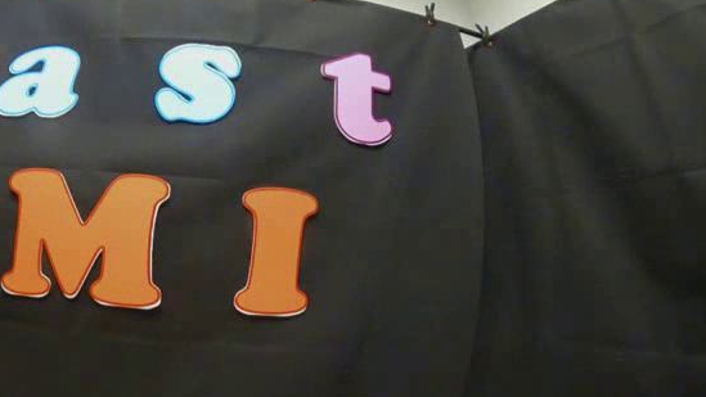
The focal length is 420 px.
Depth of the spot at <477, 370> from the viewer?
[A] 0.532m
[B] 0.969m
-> [B] 0.969m
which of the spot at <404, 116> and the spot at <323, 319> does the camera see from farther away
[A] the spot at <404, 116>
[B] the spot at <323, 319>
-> [A] the spot at <404, 116>
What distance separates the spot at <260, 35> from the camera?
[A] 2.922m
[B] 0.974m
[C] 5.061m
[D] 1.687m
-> [B] 0.974m
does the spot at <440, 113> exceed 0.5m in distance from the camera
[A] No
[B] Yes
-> [B] Yes
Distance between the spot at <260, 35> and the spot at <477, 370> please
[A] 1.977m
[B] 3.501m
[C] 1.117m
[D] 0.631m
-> [C] 1.117m
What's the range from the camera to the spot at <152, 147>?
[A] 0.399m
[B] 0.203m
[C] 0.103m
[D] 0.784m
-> [D] 0.784m
